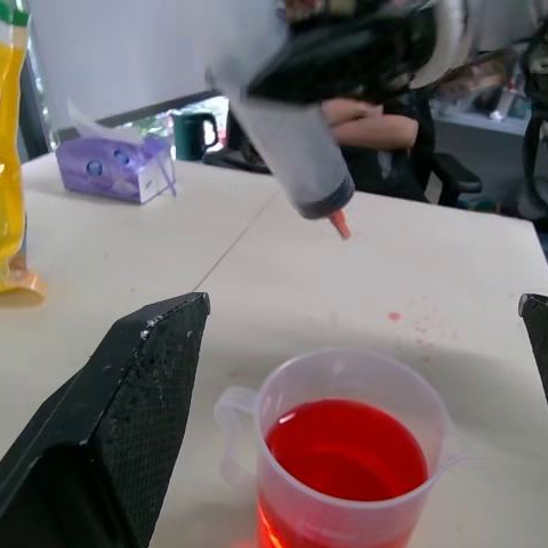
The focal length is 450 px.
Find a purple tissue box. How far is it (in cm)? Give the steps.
Pixel: (97, 166)
Opposite edges: (59, 168), (173, 171)
Apparent span = sqrt((173 - 59)^2 + (171 - 168)^2) = 114 px
Actual span ≈ 14.8 cm
Depth = focal length * actual span / apparent span = 450 * 14.8 / 114 = 58.4 cm
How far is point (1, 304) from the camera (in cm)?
39.0
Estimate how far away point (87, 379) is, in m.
0.064
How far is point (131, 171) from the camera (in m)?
0.583
